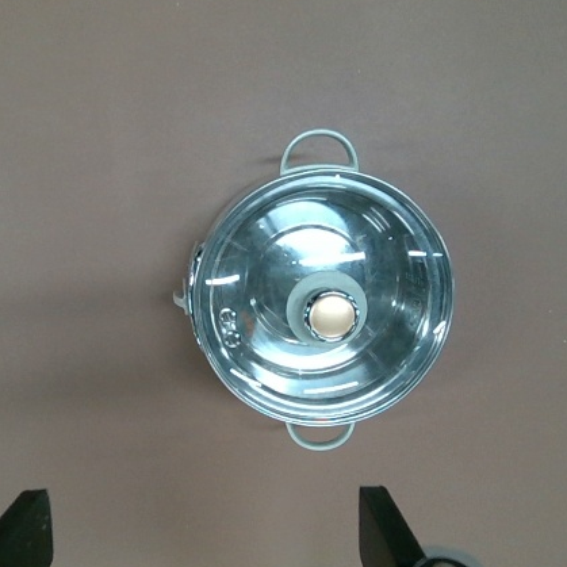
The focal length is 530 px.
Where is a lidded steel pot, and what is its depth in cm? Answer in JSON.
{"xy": [320, 309], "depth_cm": 43.5}
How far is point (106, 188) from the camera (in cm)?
59.3
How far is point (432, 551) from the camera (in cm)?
67.7
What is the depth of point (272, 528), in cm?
67.4
